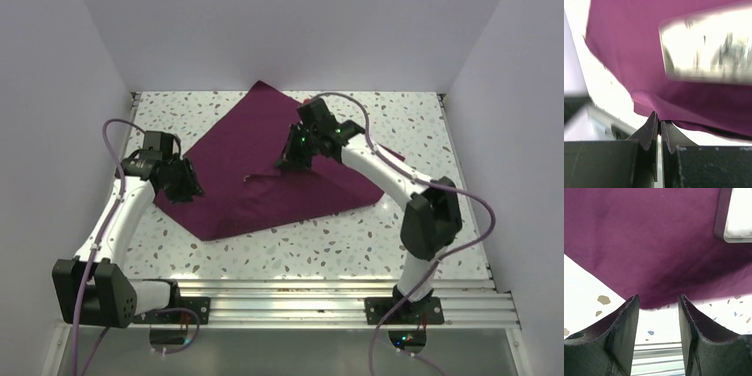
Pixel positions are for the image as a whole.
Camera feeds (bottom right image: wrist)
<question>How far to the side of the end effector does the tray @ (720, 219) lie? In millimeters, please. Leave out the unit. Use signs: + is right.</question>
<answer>86</answer>
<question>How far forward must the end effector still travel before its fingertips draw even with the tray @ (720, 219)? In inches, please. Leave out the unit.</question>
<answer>6.0</answer>
